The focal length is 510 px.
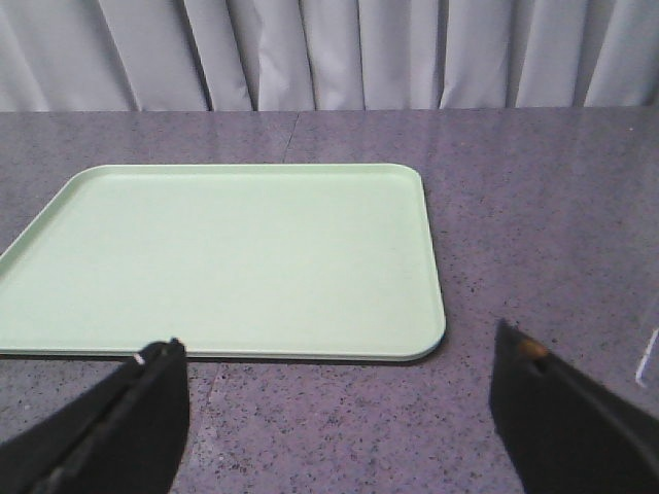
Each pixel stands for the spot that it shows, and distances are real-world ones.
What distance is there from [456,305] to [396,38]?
39.5 cm

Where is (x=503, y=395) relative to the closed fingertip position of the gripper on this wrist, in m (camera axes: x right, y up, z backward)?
(0.035, -0.002, 0.008)

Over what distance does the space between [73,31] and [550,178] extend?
0.62 metres

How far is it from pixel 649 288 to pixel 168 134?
1.838 feet

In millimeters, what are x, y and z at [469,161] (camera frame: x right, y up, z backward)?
(162, 84, -578)

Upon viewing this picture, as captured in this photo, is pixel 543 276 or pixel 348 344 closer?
pixel 348 344

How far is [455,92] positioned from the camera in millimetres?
682

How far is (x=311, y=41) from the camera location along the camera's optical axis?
665mm

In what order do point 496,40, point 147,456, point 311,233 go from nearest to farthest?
point 147,456
point 311,233
point 496,40

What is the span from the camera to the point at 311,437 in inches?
12.23

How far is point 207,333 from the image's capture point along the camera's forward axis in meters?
0.38

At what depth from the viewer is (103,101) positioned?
73.5cm

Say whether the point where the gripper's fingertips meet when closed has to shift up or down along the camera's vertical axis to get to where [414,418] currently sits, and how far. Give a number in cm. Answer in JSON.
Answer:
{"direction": "down", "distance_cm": 8.2}

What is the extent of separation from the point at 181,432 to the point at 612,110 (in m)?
0.72

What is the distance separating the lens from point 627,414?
0.08 meters

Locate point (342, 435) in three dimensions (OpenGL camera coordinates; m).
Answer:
(0.010, -0.123, -0.311)

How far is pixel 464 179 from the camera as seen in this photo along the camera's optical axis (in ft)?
1.79

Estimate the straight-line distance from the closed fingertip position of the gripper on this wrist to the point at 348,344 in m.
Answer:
0.25

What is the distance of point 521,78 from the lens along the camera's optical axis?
0.67 m

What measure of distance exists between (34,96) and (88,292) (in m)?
0.46

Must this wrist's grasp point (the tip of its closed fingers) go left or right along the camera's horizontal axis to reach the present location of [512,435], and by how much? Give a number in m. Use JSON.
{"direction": "right", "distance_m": 0.035}

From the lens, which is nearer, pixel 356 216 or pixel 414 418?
pixel 414 418

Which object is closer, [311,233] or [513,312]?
[513,312]

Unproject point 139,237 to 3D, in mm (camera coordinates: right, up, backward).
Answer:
(-175, -2, -477)

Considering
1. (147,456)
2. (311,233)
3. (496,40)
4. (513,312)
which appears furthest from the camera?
(496,40)

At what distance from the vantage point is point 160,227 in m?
0.49

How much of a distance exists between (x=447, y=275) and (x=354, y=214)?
0.12m
